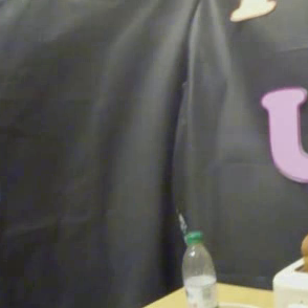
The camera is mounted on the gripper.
> I need to know which of the spot at pixel (x=180, y=121) and the spot at pixel (x=280, y=102) is farther from the camera.
the spot at pixel (x=180, y=121)
> How far are the spot at pixel (x=305, y=125) and the spot at pixel (x=172, y=179) from each other? Measure in metres.
0.48 meters
> Find the depth of the spot at pixel (x=240, y=47). Measure in metres.
1.07 meters
> How far from the camera would you say the spot at pixel (x=305, y=125) is? Measure in metres.
0.85 meters
> Find the depth of the spot at pixel (x=172, y=179). Measure in metres.
1.15 meters
